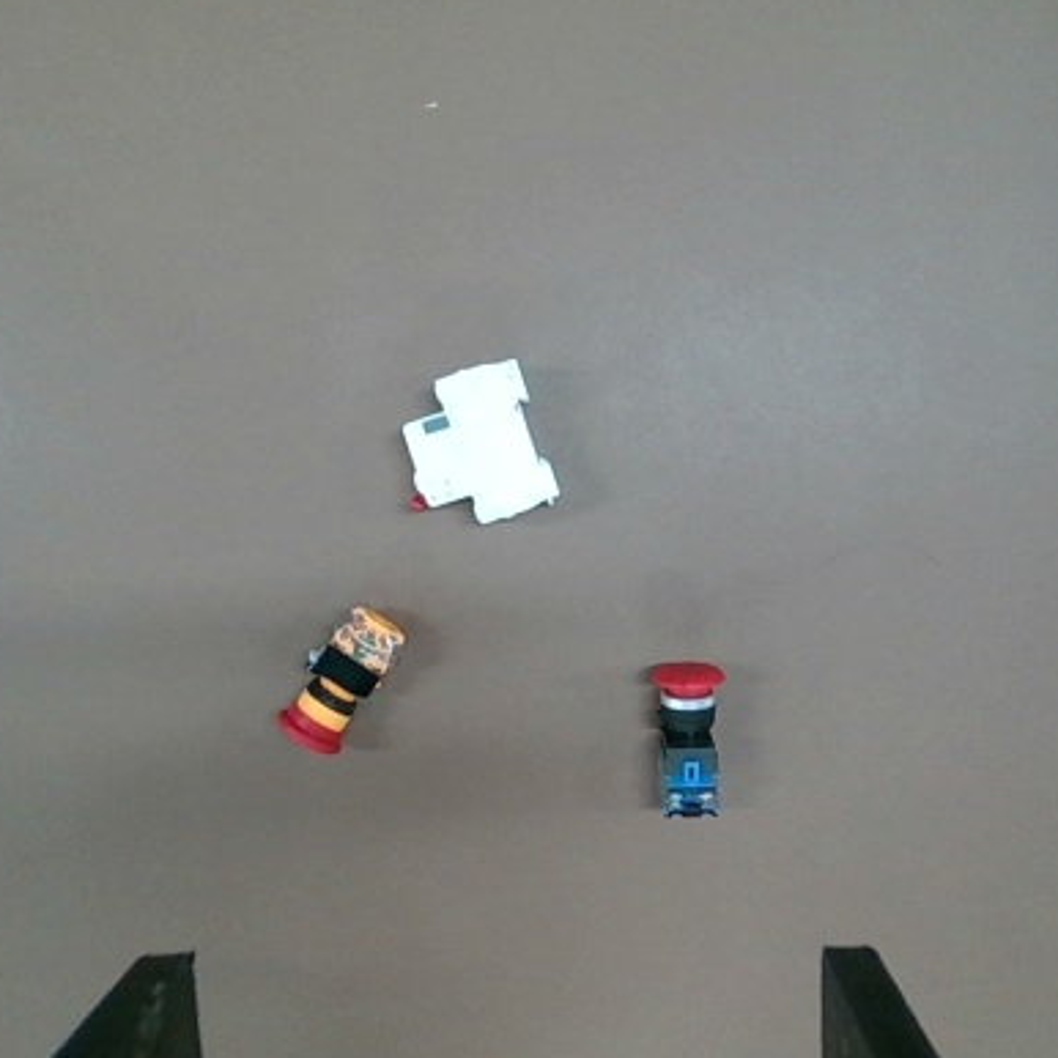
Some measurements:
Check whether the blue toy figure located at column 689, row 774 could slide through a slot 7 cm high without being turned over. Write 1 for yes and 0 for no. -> 1
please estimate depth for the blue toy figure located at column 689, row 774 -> 55.8 cm
